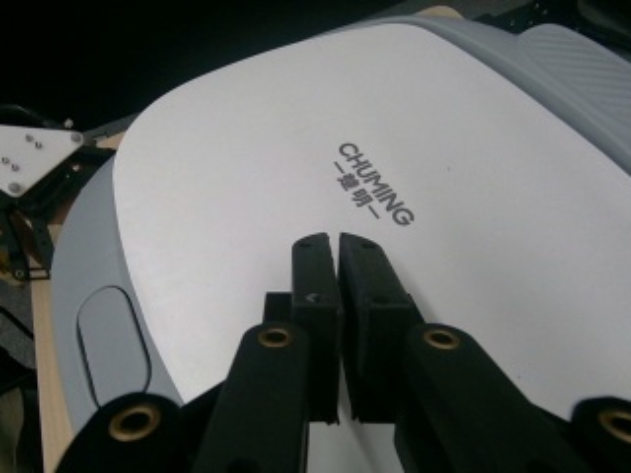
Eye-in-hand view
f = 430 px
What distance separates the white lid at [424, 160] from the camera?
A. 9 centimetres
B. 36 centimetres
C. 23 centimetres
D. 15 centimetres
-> D
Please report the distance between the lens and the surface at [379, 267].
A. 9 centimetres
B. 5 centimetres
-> A
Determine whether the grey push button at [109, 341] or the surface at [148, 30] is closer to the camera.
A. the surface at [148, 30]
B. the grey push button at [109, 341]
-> B
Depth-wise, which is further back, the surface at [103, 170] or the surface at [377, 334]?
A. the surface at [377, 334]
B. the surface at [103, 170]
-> B
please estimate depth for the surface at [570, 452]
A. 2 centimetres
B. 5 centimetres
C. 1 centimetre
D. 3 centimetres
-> B
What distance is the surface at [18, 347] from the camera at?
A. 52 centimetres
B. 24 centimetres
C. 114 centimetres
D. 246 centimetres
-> C
